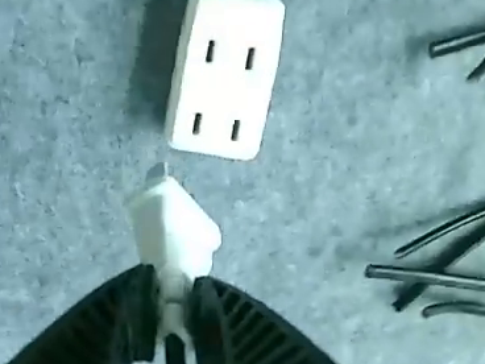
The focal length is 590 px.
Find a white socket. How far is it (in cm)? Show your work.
Location: (226, 69)
Edges: (177, 50), (276, 69)
Span in the image = √((276 - 177)² + (69 - 50)²) = 101 px
Physical span ≈ 3.0 cm
Depth = focal length × physical span / span in the image = 590 × 3.0 / 101 = 17.5 cm
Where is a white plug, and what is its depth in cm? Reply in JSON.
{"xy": [174, 230], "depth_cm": 13.9}
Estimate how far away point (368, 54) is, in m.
0.195
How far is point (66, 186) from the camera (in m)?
0.200
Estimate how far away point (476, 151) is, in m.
0.212
